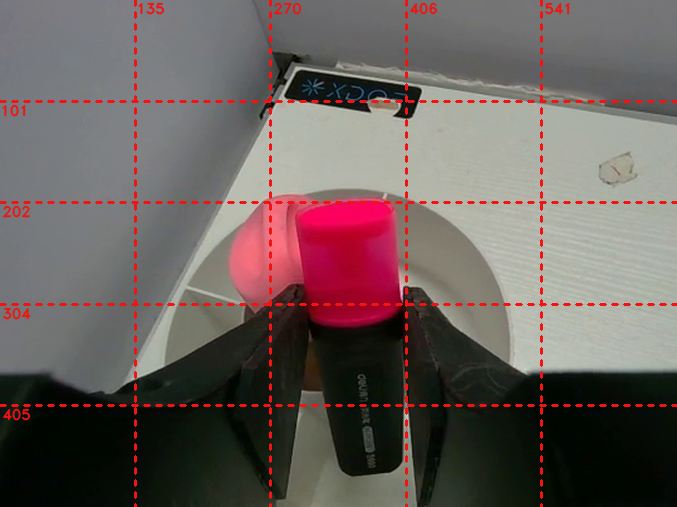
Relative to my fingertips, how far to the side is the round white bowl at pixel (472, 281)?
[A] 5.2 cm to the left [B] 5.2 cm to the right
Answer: B
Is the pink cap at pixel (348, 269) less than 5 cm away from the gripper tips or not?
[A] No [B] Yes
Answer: B
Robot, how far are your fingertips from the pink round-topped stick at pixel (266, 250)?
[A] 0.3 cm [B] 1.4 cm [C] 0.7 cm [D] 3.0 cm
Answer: D
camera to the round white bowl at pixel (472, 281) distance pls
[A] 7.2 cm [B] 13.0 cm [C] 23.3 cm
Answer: C
